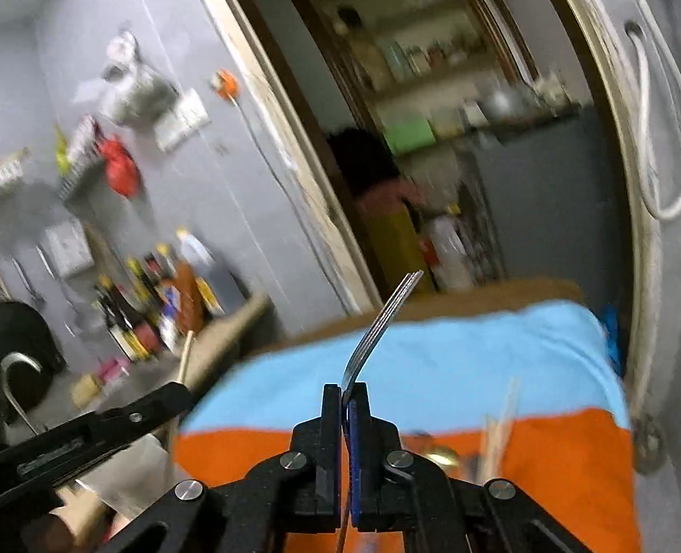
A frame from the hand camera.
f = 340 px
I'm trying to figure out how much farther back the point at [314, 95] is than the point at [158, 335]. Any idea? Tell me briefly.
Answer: The gap is 90.6 cm.
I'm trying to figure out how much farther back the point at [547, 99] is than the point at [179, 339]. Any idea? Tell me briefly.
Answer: The gap is 13.0 cm.
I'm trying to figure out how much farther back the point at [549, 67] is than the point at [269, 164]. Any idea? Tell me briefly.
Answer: The gap is 31.0 cm.
